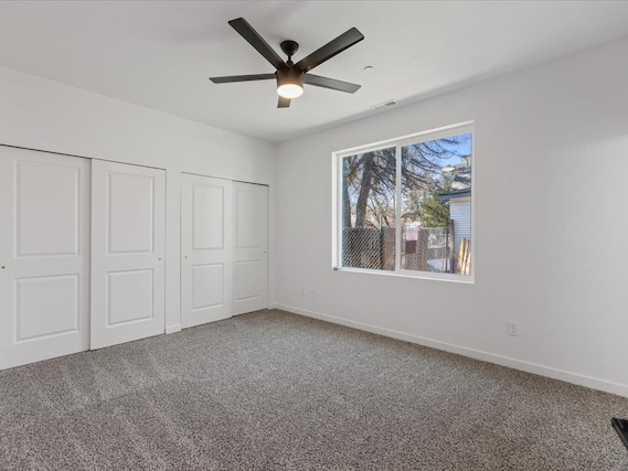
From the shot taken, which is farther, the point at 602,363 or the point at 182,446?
the point at 602,363

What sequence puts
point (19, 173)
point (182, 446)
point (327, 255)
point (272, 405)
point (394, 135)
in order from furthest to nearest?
point (327, 255)
point (394, 135)
point (19, 173)
point (272, 405)
point (182, 446)

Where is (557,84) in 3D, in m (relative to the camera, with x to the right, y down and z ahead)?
(2.05, -1.27, 2.80)

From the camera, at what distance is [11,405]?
2291 mm

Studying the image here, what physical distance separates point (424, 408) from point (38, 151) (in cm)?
402

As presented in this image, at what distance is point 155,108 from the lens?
3811 millimetres

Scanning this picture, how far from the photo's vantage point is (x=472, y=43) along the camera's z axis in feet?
8.43

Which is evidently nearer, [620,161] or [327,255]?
[620,161]

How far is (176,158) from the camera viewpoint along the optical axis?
4069 mm

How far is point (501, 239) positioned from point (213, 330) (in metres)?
3.39

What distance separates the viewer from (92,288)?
339 cm

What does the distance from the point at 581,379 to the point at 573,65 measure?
101 inches

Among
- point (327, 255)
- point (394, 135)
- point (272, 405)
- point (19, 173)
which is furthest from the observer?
point (327, 255)

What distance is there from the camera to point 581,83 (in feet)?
8.85

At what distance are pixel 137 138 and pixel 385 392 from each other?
365 cm

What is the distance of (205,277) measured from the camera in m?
4.44

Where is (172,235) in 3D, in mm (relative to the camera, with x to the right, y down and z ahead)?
(-1762, 1, 4061)

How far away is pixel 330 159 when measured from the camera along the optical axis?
15.0ft

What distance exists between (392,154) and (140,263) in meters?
3.29

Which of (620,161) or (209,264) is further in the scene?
(209,264)

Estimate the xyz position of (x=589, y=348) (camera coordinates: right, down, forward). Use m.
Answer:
(2.19, 0.90, 2.66)

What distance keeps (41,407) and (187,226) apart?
7.77ft

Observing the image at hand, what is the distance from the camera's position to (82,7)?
6.99 feet
